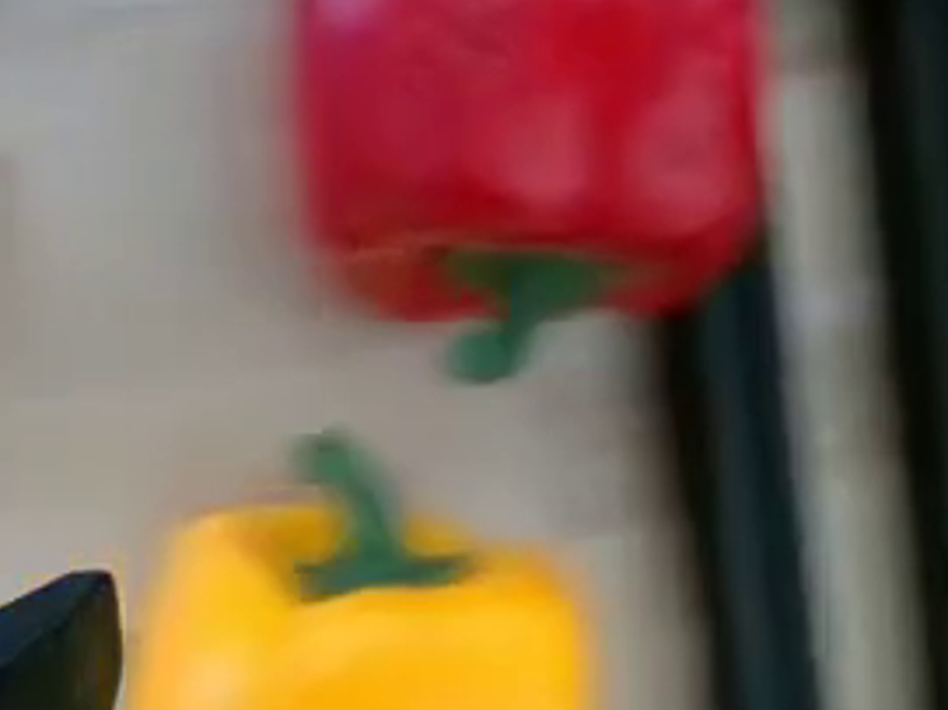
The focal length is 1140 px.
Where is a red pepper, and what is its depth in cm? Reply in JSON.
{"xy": [533, 57], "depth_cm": 16.6}
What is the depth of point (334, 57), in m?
0.17
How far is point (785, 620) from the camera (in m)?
0.24
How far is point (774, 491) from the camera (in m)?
0.24
